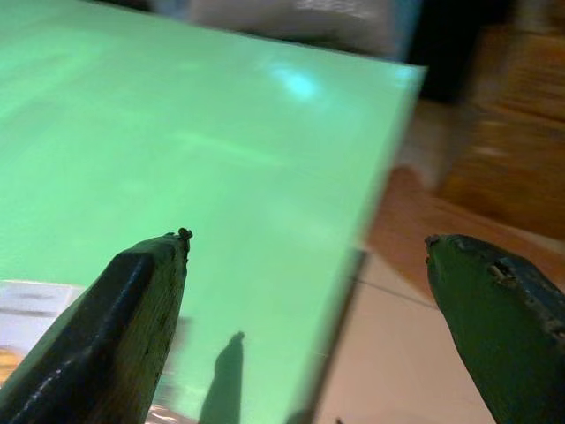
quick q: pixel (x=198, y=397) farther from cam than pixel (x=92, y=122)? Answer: No
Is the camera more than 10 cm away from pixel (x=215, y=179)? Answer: Yes
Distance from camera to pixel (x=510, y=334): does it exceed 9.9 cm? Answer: No
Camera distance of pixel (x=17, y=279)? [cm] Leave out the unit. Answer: 20.5
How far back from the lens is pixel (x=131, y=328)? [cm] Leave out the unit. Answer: 6.2
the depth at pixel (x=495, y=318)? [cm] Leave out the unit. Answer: 7.2
